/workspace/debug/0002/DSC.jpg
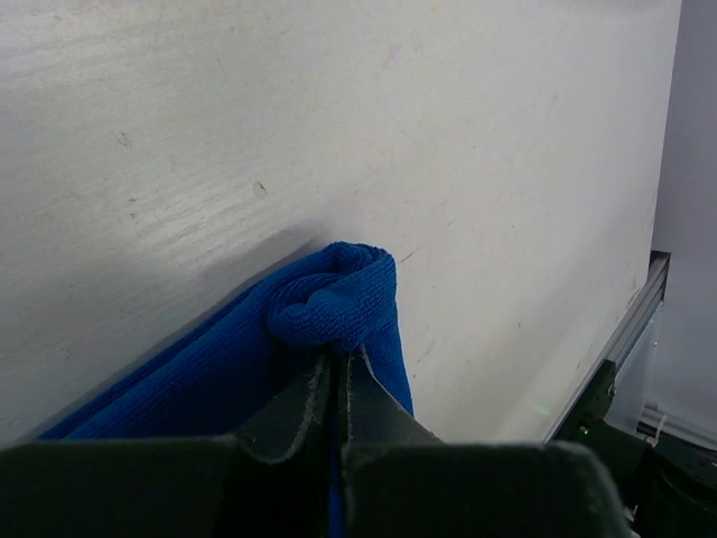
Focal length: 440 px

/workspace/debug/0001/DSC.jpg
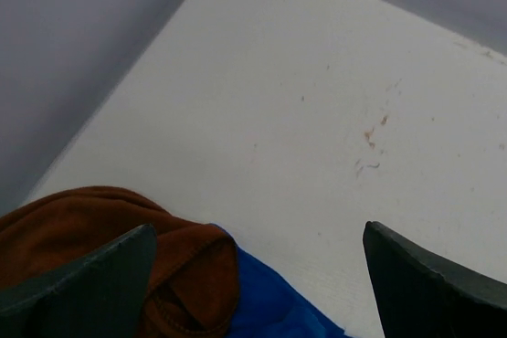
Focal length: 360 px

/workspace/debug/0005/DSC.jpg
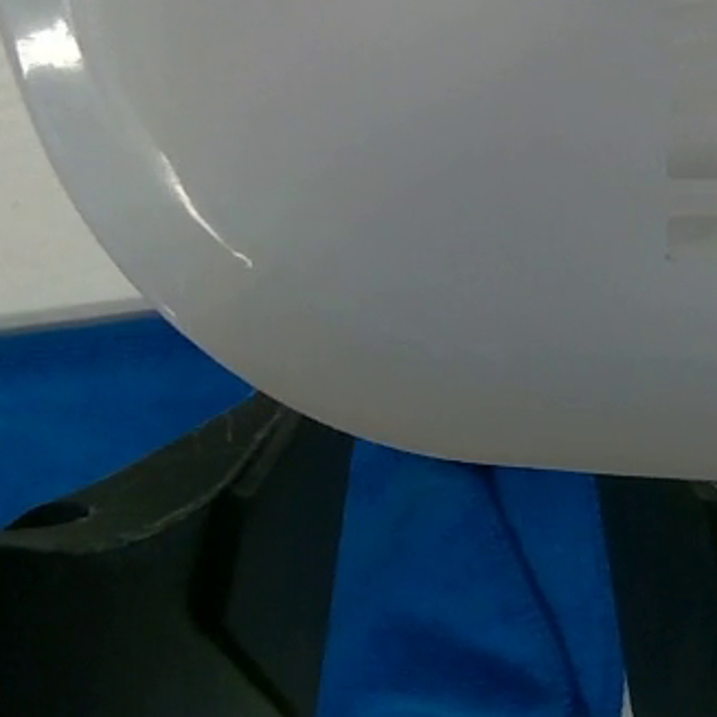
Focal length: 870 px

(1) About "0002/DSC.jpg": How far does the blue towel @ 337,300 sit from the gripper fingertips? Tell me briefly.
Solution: 0.9 inches from the fingertips.
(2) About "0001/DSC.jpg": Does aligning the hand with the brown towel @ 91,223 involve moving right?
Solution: no
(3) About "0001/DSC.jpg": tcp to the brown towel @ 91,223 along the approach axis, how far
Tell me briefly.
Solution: About 3.8 inches along the axis.
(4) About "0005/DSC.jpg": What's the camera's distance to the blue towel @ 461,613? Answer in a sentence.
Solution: The camera is 8.6 inches from the blue towel @ 461,613.
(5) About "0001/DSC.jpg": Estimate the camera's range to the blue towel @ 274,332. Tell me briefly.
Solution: 11.2 inches, roughly.
